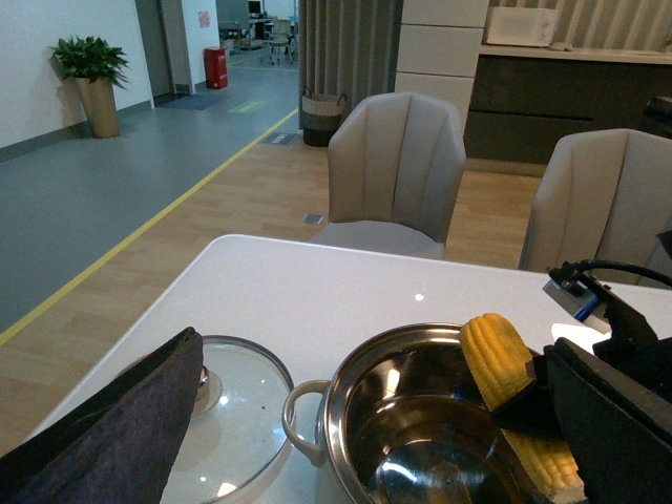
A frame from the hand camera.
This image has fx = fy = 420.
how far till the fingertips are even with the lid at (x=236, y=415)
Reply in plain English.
25.5 cm more.

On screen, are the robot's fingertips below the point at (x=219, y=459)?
No.

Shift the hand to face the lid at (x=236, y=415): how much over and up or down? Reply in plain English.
It needs 12.3 cm left and 33.4 cm down.

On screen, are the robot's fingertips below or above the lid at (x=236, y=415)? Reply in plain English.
In the image, the robot's fingertips are above the lid at (x=236, y=415).

